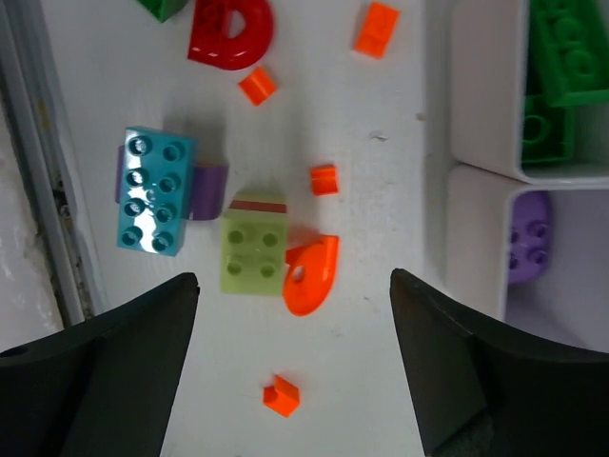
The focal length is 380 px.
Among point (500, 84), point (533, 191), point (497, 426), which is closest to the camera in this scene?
point (497, 426)

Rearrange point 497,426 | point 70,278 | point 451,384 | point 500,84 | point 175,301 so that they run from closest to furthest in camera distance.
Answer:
point 497,426 → point 451,384 → point 175,301 → point 500,84 → point 70,278

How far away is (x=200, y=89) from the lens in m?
0.213

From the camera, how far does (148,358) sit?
0.345 feet

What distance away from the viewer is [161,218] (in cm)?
19.4

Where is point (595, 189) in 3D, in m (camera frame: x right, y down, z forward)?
(0.137, -0.020, 0.176)

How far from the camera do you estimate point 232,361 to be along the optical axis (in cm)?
27.1

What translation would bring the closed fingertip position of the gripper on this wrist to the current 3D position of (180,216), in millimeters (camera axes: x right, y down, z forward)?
(-61, -27, 47)

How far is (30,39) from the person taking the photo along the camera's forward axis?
200 millimetres

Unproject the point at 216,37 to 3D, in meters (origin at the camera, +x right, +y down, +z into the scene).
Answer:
(-0.046, -0.098, 0.189)

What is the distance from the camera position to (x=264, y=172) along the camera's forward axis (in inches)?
9.06

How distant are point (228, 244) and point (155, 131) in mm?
69

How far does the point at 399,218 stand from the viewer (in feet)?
0.802

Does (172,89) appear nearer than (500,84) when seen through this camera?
No

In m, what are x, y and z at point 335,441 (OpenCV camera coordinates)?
(0.023, 0.169, 0.300)

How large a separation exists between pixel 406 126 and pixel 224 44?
0.372ft

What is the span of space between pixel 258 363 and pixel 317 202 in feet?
0.414

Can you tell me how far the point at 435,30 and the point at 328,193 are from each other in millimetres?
110

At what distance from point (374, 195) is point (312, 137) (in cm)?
5.3

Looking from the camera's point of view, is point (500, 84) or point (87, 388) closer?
point (87, 388)

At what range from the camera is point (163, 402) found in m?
0.115

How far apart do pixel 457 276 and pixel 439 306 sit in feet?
0.485

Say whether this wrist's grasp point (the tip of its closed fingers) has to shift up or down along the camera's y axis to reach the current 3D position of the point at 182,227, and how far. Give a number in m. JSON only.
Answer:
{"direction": "up", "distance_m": 0.021}

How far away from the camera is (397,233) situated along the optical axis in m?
0.248

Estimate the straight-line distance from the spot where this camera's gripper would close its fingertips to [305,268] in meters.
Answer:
0.094

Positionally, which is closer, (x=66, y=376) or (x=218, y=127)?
(x=66, y=376)

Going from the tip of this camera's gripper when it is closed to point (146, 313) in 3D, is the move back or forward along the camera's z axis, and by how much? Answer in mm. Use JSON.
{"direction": "back", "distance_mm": 45}
